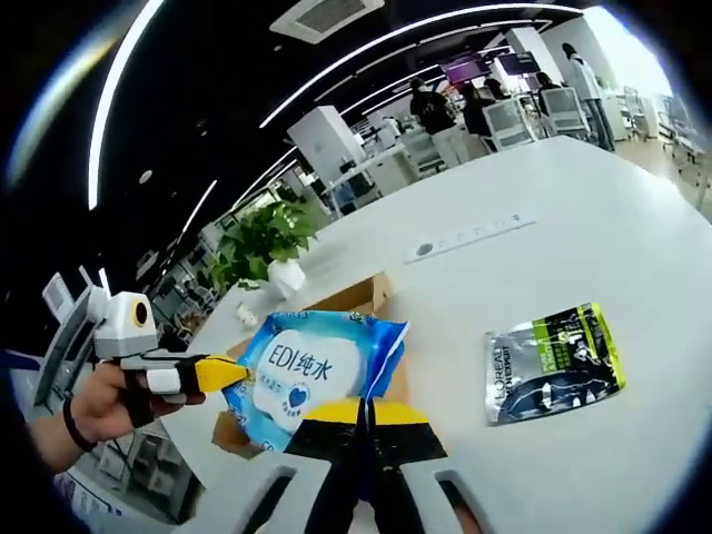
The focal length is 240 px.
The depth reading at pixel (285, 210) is 0.652 metres.
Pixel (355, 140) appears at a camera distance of 4.789 metres.
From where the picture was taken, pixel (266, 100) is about 2.849 metres away.
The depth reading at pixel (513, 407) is 0.177 metres.
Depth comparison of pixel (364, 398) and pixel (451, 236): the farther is pixel (451, 236).
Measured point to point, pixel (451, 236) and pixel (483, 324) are 0.255 metres apart.
